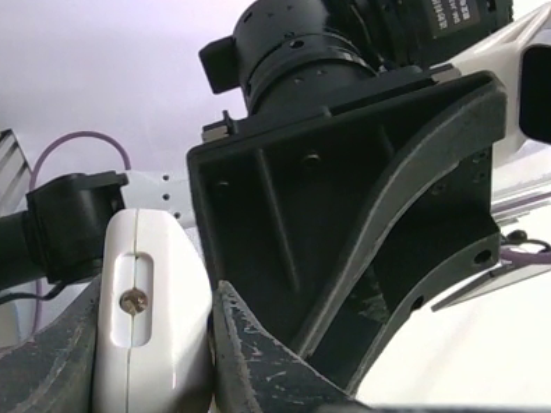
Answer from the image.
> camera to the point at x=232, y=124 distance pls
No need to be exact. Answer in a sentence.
I'd say 21 cm.
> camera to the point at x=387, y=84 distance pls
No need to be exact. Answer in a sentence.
I'd say 21 cm.
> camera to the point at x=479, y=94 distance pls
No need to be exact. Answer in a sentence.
I'd say 19 cm.
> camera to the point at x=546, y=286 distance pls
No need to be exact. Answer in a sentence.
I'd say 121 cm.
